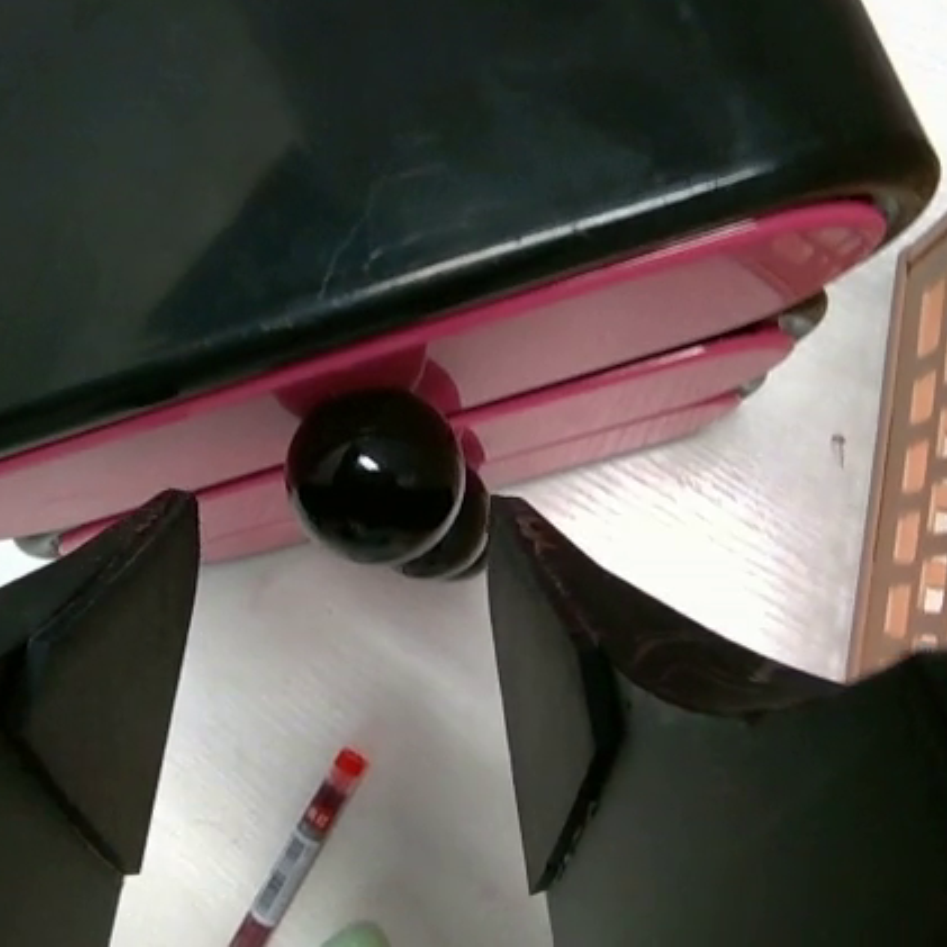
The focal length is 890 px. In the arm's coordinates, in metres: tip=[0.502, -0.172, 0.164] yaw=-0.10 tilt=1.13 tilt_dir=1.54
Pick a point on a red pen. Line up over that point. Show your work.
Red pen: at (300, 855)
Spot straight below the gripper: (338, 515)
Gap right in the picture ≈ -0.041 m
Gap up in the picture ≈ -0.089 m
Picture right, in the arm's axes = (cos(yaw), sin(yaw)) = (cos(-0.10), sin(-0.10)) = (0.995, -0.100)
Picture up, in the arm's axes = (-sin(yaw), cos(yaw)) = (0.100, 0.995)
Move = gap right × picture right + gap up × picture up = -0.041 × (0.995, -0.100) + (-0.089) × (0.100, 0.995) = (-0.050, -0.084) m
New position = tip + move = (0.502, -0.172) + (-0.050, -0.084) = (0.452, -0.256) m
Distance to move = √((-0.050)² + (-0.084)²) = 0.098 m
Lined up before the move (within 0.02 m)? 0.098 ≥ 0.02, so no
